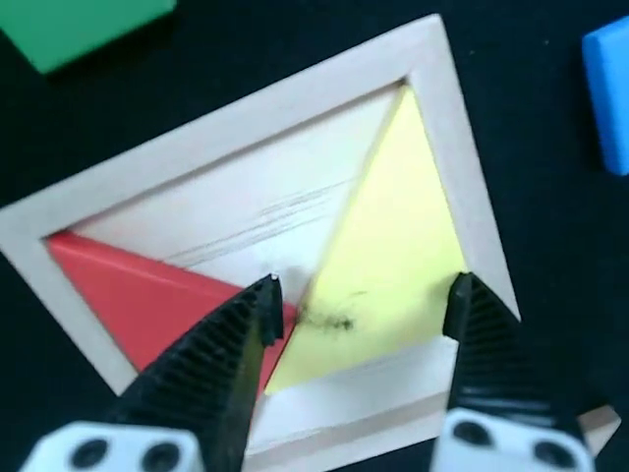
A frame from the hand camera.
For this image, determine the depth of the point at (319, 55).
Roughly 10.7 centimetres.
From where this photo was taken, how far away is the point at (192, 152)?
Roughly 11.2 centimetres.
At what distance from the camera does the point at (344, 226) appear?
Roughly 12.6 centimetres.
